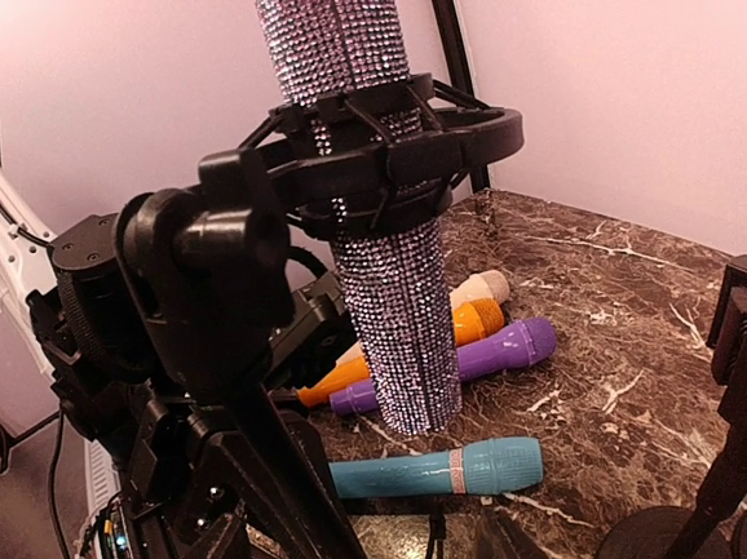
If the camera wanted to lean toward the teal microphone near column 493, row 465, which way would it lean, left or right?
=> right
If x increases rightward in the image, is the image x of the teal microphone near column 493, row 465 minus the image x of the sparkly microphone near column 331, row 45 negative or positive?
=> positive
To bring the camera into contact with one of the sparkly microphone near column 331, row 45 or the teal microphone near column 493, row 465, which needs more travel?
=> the teal microphone
